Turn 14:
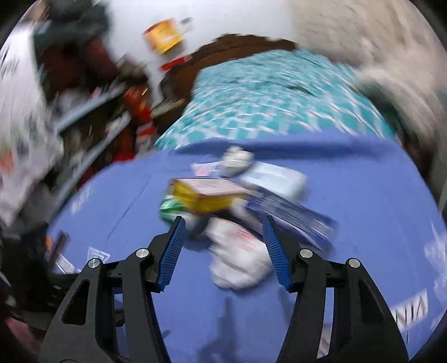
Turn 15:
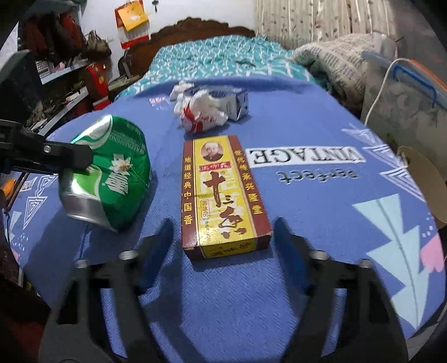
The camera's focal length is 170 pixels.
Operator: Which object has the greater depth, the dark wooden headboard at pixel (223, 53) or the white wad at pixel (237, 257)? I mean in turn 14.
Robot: The dark wooden headboard.
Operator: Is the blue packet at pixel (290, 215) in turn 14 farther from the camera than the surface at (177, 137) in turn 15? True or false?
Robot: False.
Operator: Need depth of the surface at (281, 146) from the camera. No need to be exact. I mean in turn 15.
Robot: 21cm.
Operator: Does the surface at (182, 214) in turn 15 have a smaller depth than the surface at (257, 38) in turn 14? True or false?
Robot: True.
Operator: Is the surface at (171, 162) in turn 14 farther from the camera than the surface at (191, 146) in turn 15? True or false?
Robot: True.
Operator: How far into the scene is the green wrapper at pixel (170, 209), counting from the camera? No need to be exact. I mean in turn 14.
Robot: 24cm.
